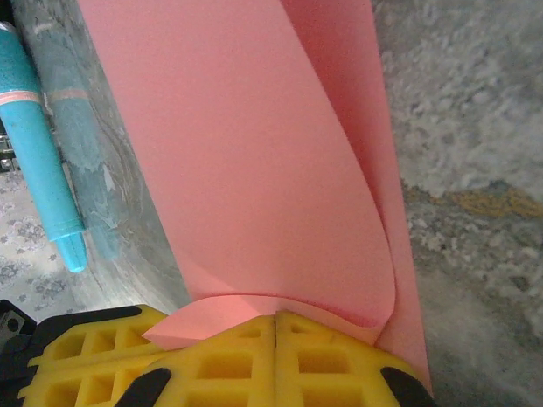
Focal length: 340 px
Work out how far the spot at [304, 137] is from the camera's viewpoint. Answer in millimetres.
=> 72 mm.
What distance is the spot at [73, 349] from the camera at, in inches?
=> 5.1 in.
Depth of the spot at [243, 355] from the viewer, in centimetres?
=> 7.1 cm.
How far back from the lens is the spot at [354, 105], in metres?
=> 0.061 m.
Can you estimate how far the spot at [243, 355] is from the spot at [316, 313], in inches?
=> 0.8 in.
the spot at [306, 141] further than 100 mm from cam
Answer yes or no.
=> No.
